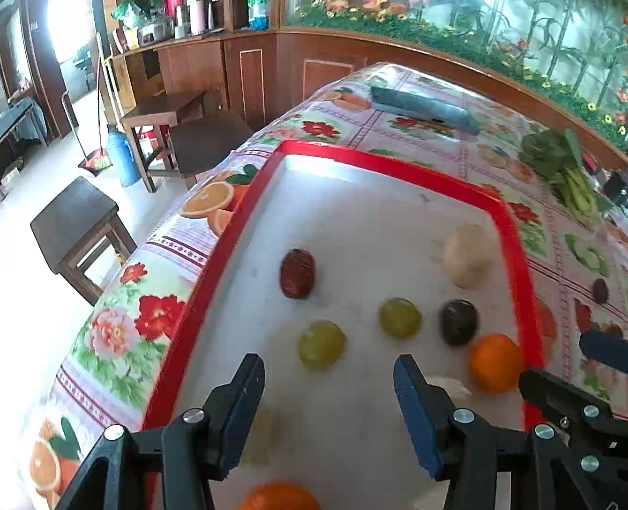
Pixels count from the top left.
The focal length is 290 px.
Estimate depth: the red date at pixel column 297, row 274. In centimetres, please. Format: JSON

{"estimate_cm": 16.5}

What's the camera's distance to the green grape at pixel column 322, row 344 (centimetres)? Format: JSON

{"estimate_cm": 13.7}

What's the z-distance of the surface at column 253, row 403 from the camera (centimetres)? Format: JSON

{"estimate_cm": 9.4}

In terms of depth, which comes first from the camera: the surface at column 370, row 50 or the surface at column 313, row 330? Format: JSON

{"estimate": "surface at column 313, row 330"}

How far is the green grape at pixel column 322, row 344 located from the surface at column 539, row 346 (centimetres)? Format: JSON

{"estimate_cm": 13.4}

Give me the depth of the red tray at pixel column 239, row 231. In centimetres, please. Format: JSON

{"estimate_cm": 18.3}

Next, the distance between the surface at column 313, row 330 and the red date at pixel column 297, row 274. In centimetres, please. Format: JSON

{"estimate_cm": 3.7}

